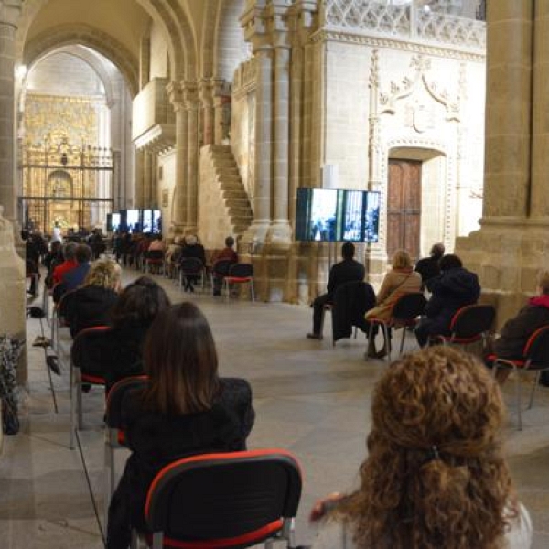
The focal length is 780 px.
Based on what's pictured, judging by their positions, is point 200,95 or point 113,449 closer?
point 113,449

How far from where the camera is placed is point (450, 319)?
6758 millimetres

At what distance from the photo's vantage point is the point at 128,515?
2547mm

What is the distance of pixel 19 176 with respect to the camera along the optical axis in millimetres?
28766

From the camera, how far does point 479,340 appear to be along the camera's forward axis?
7184 millimetres

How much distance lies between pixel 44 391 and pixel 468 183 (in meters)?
10.7

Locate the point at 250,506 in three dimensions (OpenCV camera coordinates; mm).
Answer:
(-71, 683, 2309)

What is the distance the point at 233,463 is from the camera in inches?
86.5

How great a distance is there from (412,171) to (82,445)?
11.4m

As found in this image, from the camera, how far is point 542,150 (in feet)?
25.0

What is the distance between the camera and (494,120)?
7.80 m

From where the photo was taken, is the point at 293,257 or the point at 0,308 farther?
the point at 293,257

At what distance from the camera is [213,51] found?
1933 centimetres

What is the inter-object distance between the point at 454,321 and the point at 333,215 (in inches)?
225

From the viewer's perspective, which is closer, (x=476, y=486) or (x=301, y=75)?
(x=476, y=486)

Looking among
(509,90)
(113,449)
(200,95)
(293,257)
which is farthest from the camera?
(200,95)

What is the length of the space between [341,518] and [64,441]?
3867mm

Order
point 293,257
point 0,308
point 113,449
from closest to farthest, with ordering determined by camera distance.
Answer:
point 113,449 → point 0,308 → point 293,257

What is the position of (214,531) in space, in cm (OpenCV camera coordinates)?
(-18, 76, 231)

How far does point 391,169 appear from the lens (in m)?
14.9

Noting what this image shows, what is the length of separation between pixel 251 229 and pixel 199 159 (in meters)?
6.33

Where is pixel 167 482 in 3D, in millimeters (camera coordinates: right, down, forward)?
(-298, 582, 2191)

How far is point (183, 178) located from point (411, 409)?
1952 centimetres
